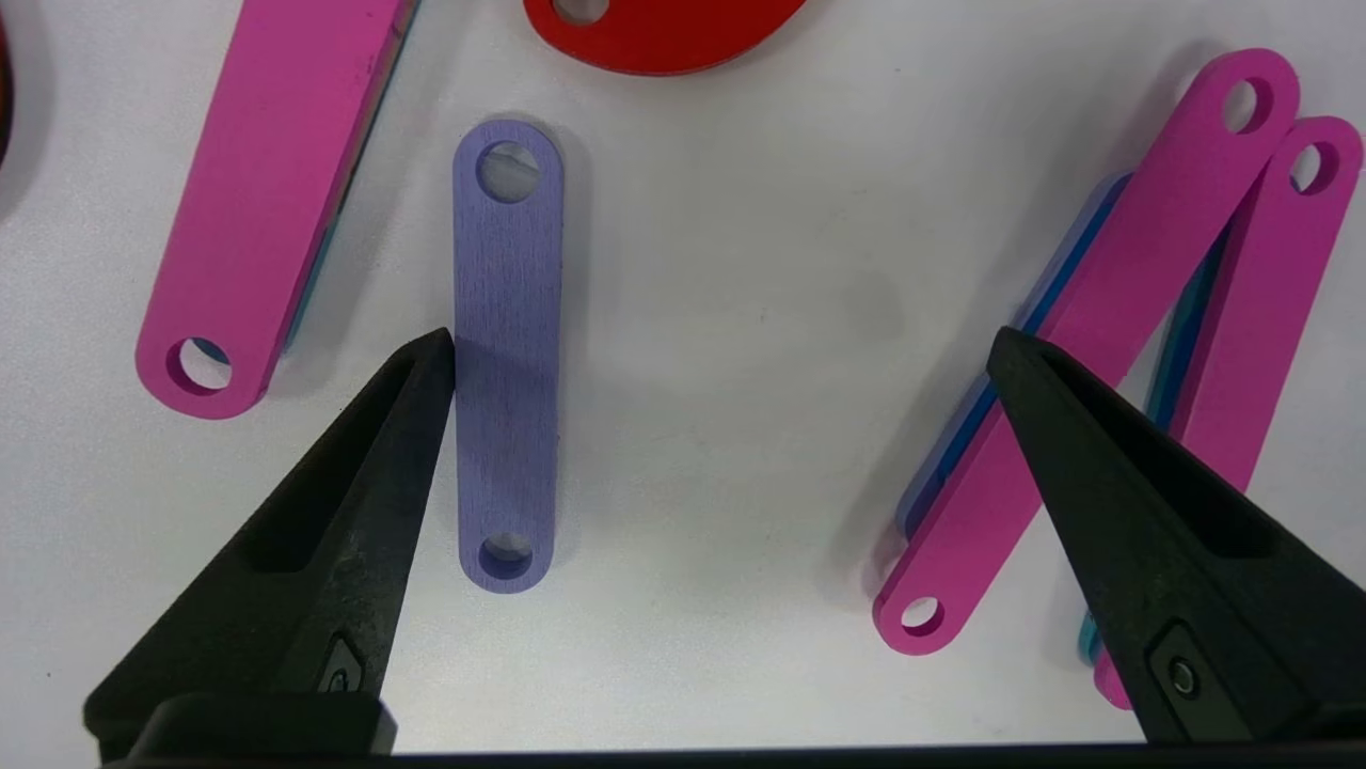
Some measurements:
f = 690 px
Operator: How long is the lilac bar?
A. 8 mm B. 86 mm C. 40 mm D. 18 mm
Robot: B. 86 mm
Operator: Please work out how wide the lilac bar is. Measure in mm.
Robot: 18 mm
